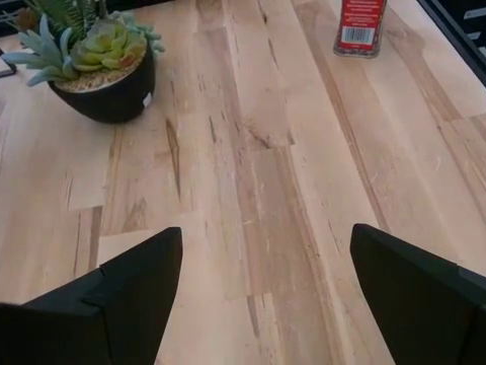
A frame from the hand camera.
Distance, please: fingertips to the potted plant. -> Roughly 25.5 cm.
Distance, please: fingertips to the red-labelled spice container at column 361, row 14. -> Roughly 29.5 cm.
